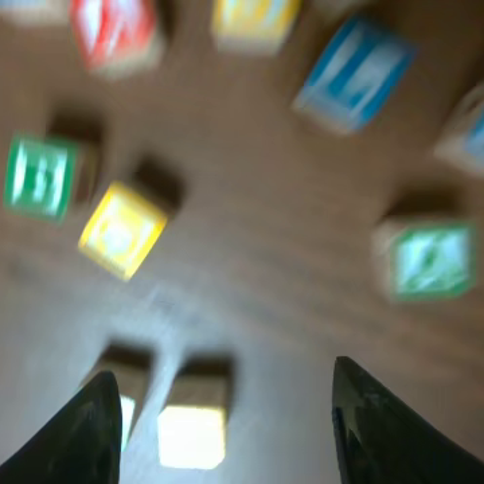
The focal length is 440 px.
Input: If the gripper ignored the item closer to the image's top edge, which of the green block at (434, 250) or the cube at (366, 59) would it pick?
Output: The green block.
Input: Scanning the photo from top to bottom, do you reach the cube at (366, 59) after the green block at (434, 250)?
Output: No.
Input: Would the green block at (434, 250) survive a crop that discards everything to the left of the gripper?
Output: Yes.
